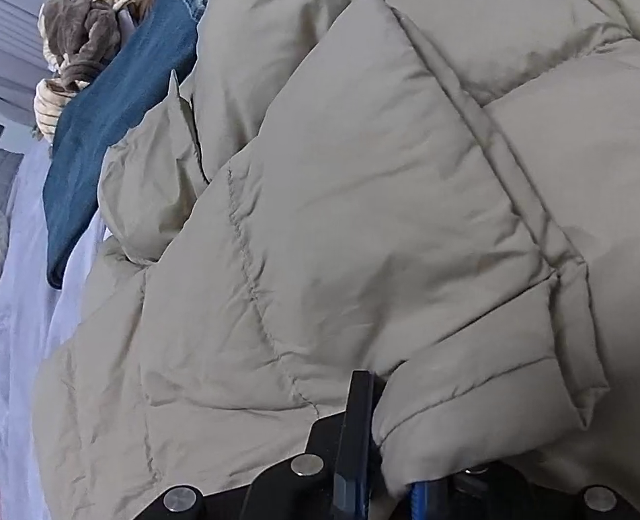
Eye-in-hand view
the spot at pixel (399,168) z distance from camera (cm) = 9.8
lens-to-spot at pixel (565,208) distance (cm) = 8.2
the spot at pixel (399,95) depth from viewpoint (cm) = 10.2
lens-to-spot at pixel (430,470) distance (cm) = 7.3
measured depth of the spot at pixel (558,290) (cm) = 7.9
the spot at pixel (606,479)–the spot at pixel (399,95) distance (cm) = 10.8
the spot at pixel (506,309) depth (cm) = 8.2
